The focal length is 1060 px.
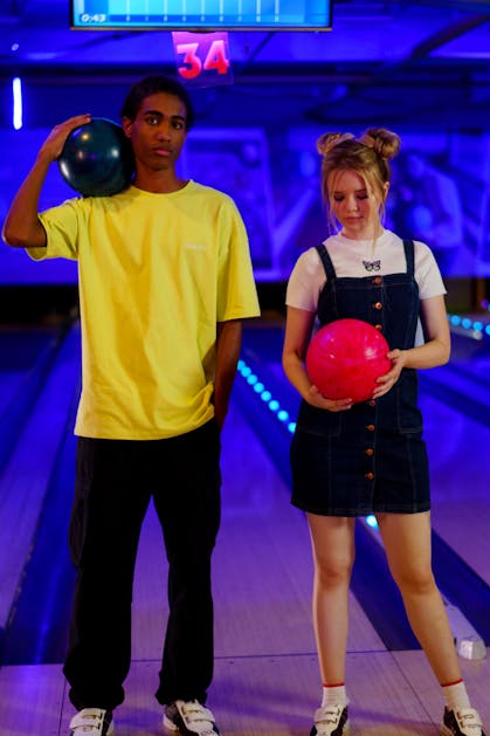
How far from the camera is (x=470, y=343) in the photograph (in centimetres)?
1031

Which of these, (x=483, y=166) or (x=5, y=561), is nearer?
(x=5, y=561)

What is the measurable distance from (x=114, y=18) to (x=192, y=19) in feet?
0.86

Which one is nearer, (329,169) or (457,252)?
(329,169)

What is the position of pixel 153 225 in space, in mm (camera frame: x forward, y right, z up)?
(2198, -189, 296)

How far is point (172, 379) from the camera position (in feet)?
7.27

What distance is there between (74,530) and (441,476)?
3.04 m

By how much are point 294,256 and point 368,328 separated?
11312 mm

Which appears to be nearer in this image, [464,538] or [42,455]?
[464,538]

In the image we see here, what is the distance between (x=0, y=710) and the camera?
2446 mm

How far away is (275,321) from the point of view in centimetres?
1293

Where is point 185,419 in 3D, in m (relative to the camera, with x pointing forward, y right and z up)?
(2.23, -0.13, -0.11)

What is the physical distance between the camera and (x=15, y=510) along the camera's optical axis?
4336 mm

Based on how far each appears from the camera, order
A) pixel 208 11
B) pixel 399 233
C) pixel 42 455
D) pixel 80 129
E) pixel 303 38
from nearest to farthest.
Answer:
pixel 80 129 → pixel 208 11 → pixel 42 455 → pixel 303 38 → pixel 399 233

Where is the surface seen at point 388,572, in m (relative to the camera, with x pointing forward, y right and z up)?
(3.59, 0.49, -0.70)

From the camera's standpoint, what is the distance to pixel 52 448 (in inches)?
225

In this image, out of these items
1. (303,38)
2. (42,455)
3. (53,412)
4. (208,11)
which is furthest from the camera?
(303,38)

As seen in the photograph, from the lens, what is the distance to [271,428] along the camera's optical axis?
20.9 feet

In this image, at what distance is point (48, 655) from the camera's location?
2.90m

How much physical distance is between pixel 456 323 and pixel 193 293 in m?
9.94

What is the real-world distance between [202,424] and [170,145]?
0.59 metres

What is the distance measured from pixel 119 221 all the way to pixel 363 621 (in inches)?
57.5

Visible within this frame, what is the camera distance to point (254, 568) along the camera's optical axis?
11.7 feet
